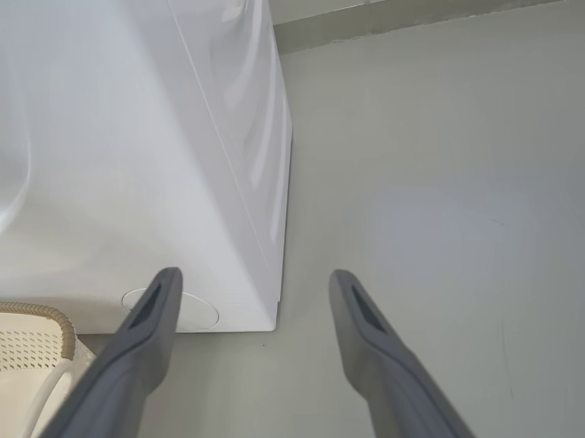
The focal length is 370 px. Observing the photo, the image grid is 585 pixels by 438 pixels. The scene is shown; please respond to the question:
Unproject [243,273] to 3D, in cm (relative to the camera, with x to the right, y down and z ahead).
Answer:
(-4.4, 5.0, 33.3)

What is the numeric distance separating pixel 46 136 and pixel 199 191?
0.338 ft

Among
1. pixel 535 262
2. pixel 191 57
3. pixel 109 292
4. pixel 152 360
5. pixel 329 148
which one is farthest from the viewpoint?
pixel 329 148

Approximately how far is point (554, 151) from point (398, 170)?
0.205 metres

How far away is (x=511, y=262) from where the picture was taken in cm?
45.4

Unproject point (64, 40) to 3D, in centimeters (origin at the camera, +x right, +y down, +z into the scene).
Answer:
(-11.3, -9.0, 17.1)

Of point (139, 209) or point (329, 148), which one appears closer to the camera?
point (139, 209)

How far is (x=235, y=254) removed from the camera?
31.0 centimetres

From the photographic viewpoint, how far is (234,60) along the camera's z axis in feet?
1.087

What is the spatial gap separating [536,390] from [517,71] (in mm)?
565

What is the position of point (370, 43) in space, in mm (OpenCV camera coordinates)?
(179, -407, 888)

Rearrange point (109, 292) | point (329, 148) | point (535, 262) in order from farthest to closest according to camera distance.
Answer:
point (329, 148) → point (535, 262) → point (109, 292)

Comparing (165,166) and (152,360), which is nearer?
(152,360)

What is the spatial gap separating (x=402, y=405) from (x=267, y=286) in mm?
334

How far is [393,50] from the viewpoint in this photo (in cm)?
84.5

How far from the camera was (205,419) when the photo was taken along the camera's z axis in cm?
38.9

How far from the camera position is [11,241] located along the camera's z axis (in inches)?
11.86

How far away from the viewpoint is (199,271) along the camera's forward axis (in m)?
0.329

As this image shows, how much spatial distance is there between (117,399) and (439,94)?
2.460ft

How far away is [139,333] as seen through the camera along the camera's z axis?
2.98 inches

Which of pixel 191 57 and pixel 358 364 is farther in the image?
pixel 191 57

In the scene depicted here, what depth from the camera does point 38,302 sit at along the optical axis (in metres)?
0.388

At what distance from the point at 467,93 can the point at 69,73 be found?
67.4cm
